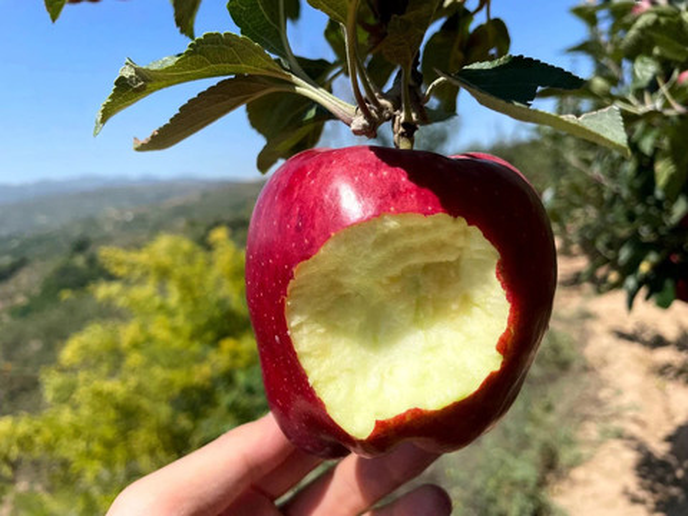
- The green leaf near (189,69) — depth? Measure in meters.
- I'd say 0.176 metres.
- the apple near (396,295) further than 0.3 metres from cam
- no
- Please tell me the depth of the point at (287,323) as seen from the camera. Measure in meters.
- The depth is 0.206 metres.
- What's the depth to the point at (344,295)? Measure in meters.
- I'd estimate 0.213 metres.
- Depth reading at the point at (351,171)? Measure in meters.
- Around 0.193 metres.
